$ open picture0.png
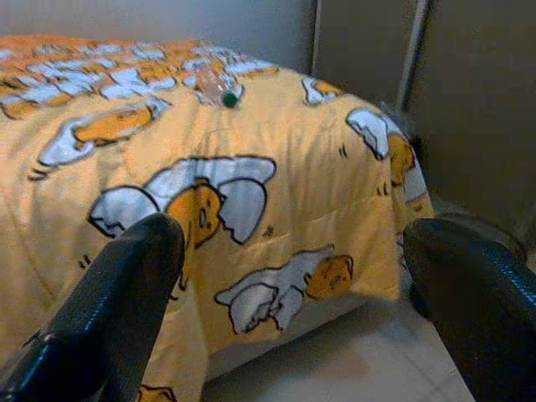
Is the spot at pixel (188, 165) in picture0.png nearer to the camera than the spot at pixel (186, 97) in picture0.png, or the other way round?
That would be the spot at pixel (188, 165) in picture0.png.
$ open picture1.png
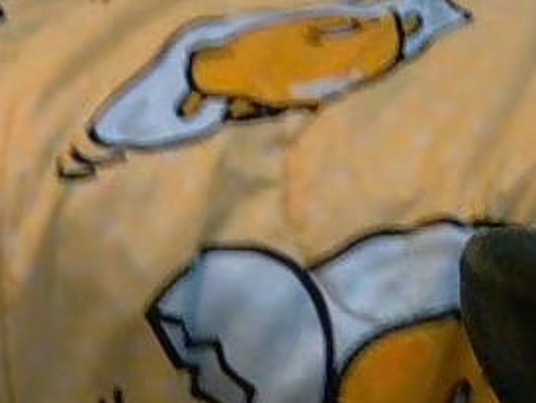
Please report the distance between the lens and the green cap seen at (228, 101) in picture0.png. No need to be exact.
0.65 meters or so.
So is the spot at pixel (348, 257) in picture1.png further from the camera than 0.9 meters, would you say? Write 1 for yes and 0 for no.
0
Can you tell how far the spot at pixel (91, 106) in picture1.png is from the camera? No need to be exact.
Depth: 0.45 meters.
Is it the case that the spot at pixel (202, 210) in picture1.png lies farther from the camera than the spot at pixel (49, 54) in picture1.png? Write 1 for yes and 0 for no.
0
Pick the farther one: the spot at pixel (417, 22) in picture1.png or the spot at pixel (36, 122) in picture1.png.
Looks like the spot at pixel (417, 22) in picture1.png.
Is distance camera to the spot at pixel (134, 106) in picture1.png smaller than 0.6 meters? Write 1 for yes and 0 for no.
1
